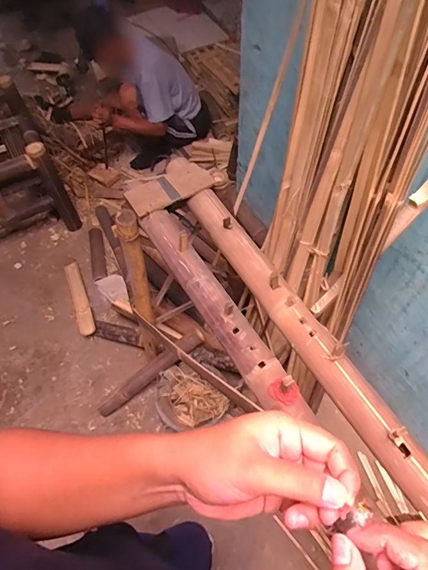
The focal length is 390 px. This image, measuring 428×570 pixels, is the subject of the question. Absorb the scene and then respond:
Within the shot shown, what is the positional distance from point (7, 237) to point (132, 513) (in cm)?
171.4

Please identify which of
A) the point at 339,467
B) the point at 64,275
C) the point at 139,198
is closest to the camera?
the point at 339,467

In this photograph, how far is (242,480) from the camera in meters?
0.26

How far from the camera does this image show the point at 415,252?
0.93 m

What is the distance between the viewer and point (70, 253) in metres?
1.83

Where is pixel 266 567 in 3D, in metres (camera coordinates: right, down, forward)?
(0.167, 0.895, 1.238)

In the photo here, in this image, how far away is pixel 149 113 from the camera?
6.439 feet

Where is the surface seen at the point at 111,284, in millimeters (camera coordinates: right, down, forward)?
(-446, -1, 1707)

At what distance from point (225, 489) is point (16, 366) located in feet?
4.98

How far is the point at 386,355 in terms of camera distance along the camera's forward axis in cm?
123.2

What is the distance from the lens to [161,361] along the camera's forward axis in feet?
4.71

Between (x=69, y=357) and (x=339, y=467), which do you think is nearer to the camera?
(x=339, y=467)

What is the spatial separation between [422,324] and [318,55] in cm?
70.7

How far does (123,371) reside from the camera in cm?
159.4

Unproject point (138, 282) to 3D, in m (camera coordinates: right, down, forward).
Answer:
(-0.199, -0.008, 1.033)

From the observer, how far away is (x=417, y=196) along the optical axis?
710 millimetres

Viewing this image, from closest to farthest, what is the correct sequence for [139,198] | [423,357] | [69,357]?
[139,198]
[423,357]
[69,357]

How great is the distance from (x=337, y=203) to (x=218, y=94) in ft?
5.94

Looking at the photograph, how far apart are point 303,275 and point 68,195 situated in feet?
4.87

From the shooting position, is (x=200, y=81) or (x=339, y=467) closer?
(x=339, y=467)

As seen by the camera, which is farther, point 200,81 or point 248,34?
point 200,81

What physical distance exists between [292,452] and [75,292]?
1580 mm

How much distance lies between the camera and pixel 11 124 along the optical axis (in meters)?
1.78
